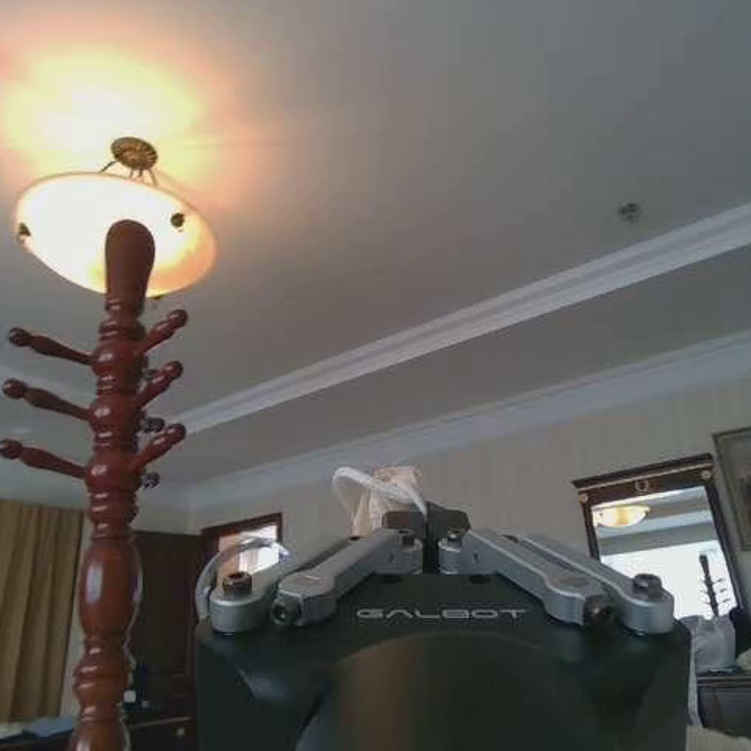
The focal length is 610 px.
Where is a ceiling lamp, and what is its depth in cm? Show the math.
Pixel: (614, 517)
Opposite edges: (593, 519), (646, 514)
Size in pixels = sqrt((646 - 593)^2 + (519 - 514)^2) = 53 px
Actual size: about 28.0 cm
Depth = focal length * actual size / size in pixels = 610 * 28.0 / 53 = 322.3 cm
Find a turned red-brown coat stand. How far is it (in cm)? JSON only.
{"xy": [113, 473], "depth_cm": 90.8}
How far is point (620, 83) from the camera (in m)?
1.88
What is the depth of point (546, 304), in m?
2.91
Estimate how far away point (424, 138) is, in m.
2.03
